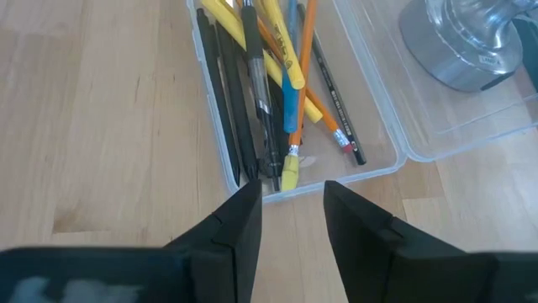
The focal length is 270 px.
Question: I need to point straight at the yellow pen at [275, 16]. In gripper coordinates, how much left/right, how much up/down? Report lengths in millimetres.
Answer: Aligning the claw with the yellow pen at [275, 16] in the end effector's frame takes 7 mm left and 77 mm up.

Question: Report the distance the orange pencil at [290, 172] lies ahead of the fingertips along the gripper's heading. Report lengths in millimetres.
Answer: Estimated 73 mm.

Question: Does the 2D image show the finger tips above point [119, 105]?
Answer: Nope.

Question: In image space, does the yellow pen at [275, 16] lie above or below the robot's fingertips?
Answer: The yellow pen at [275, 16] appears above the robot's fingertips in the picture.

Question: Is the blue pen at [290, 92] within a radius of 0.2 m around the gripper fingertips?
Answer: Yep.

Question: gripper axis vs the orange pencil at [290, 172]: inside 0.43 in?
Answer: Nope.

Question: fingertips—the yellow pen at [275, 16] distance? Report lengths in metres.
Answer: roughly 0.140 m

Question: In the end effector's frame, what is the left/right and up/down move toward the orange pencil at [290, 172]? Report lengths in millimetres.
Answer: Move the gripper 3 mm right and 22 mm down.

